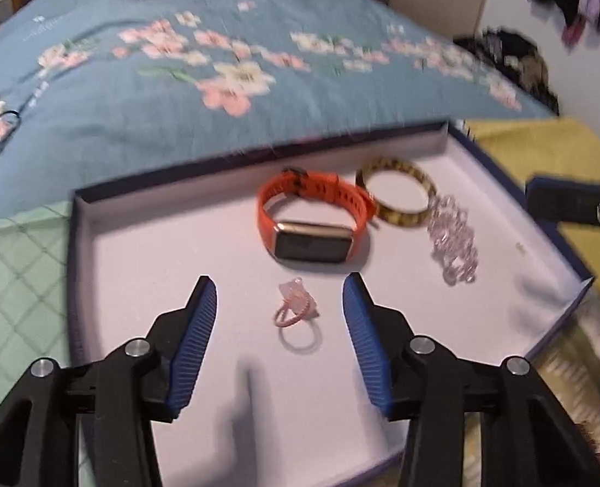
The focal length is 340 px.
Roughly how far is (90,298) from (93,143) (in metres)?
0.246

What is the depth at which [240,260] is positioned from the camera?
0.185m

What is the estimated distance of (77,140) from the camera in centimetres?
31.0

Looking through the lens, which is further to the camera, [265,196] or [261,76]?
[261,76]

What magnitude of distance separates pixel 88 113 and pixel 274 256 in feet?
1.080

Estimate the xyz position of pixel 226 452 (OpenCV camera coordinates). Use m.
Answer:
(-0.030, 0.093, 0.124)

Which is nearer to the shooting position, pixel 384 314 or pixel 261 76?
pixel 384 314

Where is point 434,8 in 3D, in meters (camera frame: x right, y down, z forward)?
(0.922, -1.489, 1.678)

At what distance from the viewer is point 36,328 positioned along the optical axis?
0.138m

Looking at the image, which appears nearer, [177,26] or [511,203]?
[511,203]

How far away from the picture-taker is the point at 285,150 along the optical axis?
209 mm

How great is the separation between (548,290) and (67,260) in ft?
0.985

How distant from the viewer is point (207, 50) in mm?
485

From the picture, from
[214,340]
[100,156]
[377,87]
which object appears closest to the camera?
[214,340]

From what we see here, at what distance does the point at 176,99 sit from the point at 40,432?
0.399 meters

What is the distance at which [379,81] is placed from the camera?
521mm

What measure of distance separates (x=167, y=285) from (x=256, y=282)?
0.157 ft

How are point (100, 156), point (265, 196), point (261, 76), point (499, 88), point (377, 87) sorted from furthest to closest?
point (499, 88) > point (377, 87) > point (261, 76) > point (100, 156) > point (265, 196)

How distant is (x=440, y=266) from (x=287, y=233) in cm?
10.1

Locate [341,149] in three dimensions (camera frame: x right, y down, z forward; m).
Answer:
(0.029, -0.065, 0.226)

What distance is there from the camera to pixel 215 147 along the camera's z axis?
0.361 m

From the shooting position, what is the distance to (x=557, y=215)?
12.5 cm

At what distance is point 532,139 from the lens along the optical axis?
31.1 centimetres
